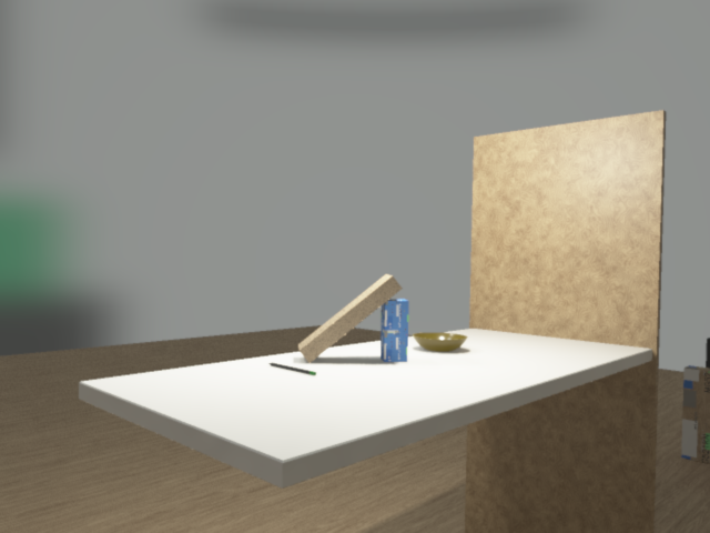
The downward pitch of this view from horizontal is 1°.
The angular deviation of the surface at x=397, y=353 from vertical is 0°.
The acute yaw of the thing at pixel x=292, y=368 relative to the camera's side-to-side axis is 43°.
